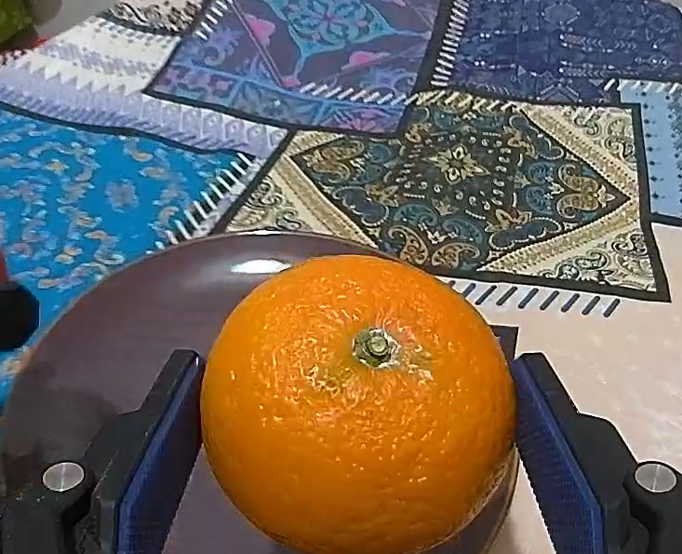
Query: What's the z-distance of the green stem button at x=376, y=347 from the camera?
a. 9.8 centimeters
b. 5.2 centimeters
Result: a.
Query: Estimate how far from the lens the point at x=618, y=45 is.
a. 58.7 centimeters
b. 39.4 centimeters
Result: b.
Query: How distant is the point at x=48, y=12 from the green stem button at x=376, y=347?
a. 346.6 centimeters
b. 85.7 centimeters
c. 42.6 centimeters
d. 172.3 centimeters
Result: d.
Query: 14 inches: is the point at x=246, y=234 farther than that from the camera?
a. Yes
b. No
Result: b.
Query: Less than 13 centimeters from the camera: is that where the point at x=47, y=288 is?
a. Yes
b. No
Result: b.
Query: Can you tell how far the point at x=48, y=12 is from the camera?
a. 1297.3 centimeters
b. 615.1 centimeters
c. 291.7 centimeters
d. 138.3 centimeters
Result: d.
